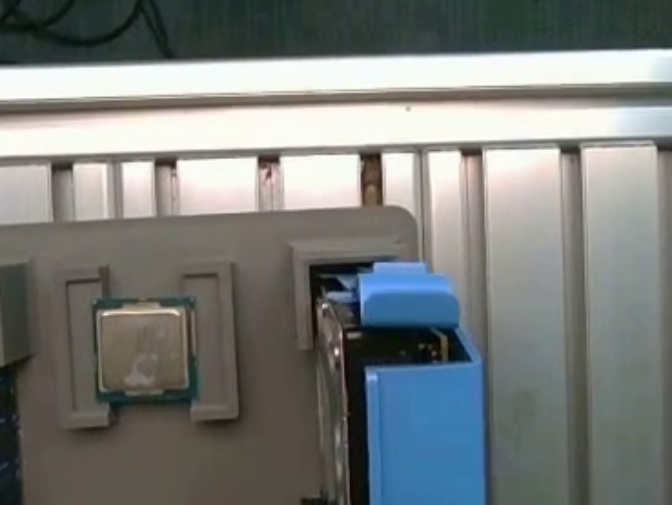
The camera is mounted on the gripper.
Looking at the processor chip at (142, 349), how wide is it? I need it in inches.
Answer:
Probably around 1.4 inches.
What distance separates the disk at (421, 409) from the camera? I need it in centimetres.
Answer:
Its depth is about 12.6 centimetres.
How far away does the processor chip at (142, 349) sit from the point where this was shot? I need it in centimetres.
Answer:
Around 25.9 centimetres.
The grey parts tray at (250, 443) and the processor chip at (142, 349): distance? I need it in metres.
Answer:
Estimated: 0.055 metres.
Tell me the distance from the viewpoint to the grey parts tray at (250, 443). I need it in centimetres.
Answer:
I'd estimate 27.3 centimetres.
